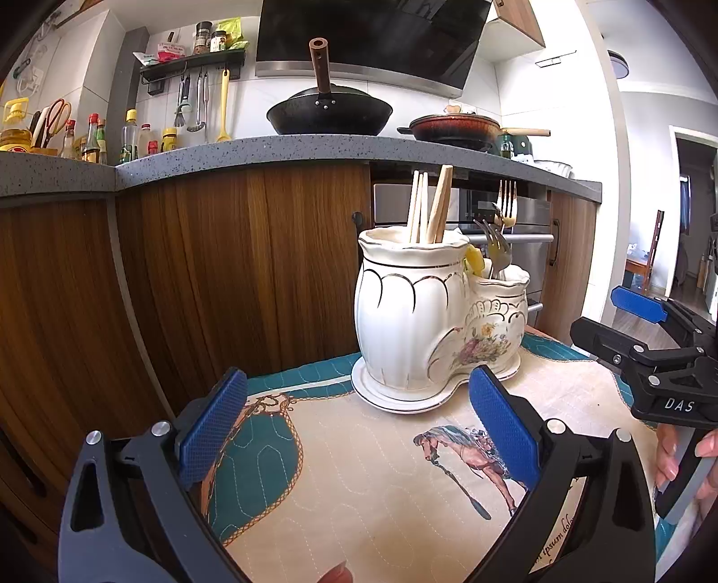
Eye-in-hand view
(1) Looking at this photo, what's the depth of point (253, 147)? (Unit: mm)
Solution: 354mm
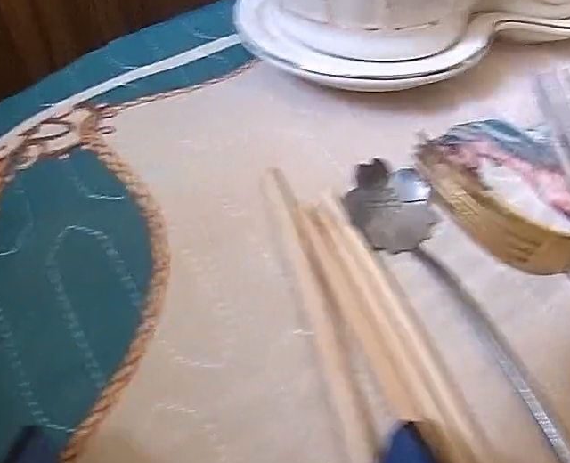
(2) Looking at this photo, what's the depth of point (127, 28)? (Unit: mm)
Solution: 442mm
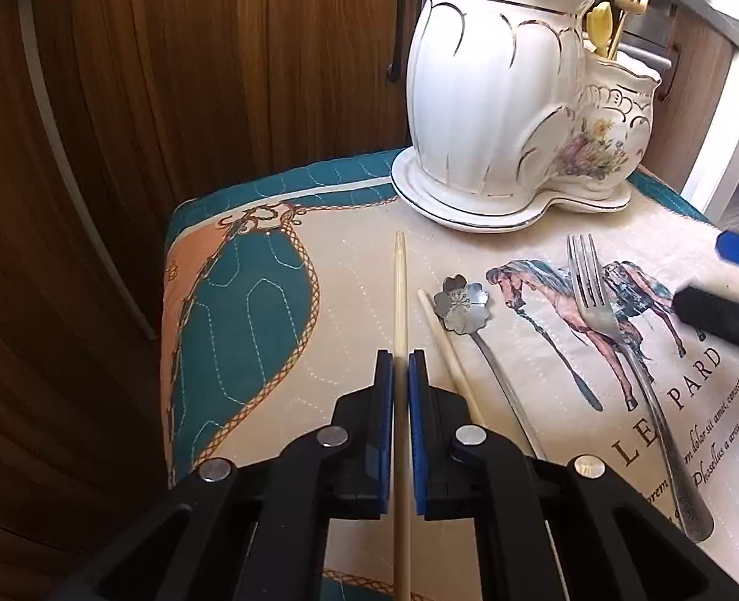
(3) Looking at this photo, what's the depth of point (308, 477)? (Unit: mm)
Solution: 67mm
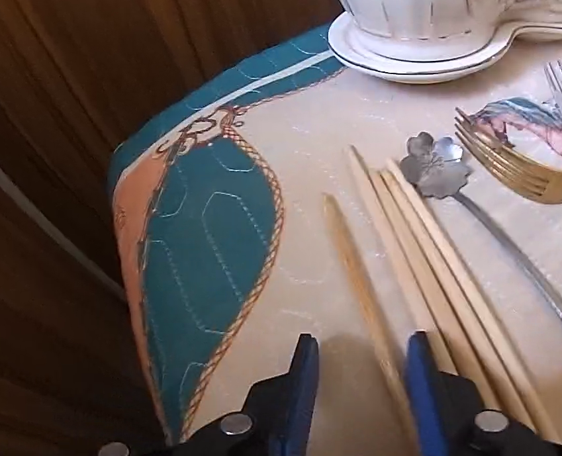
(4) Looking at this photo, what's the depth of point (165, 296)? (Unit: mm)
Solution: 159mm
